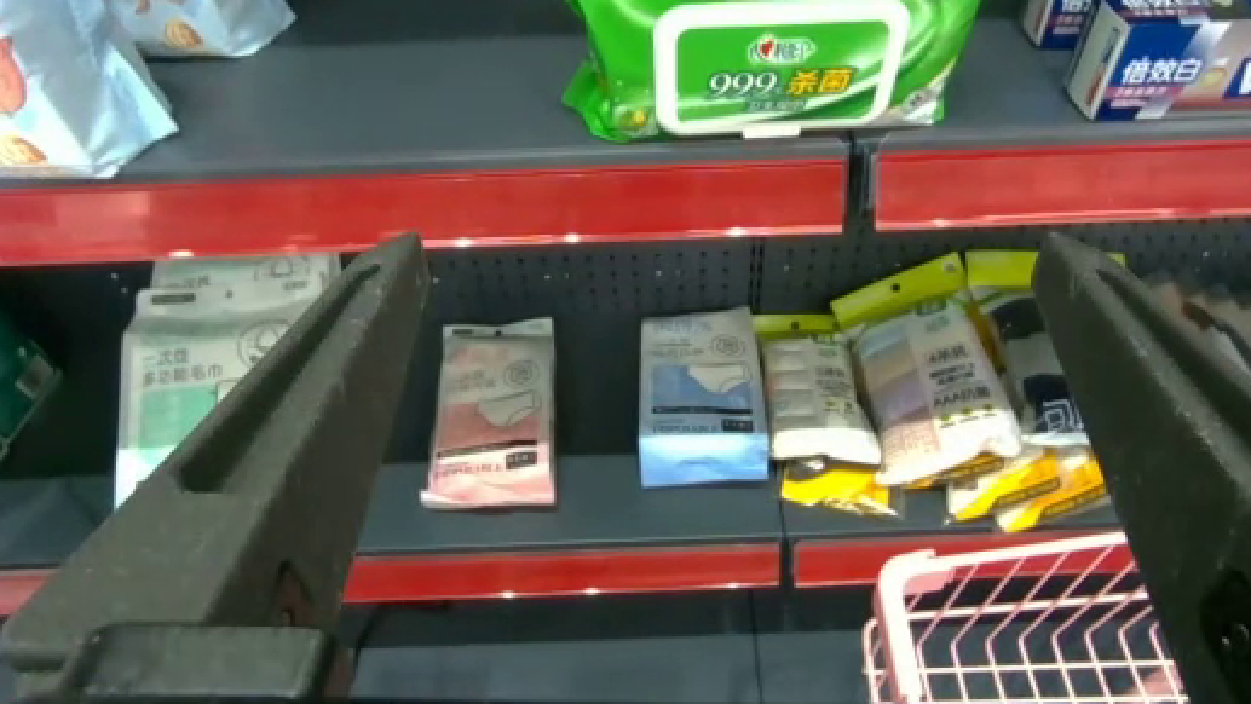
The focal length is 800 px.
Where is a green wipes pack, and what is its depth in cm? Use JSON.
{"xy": [777, 15], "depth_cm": 33.5}
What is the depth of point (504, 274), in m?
0.828
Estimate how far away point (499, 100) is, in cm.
43.8
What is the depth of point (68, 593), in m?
0.069
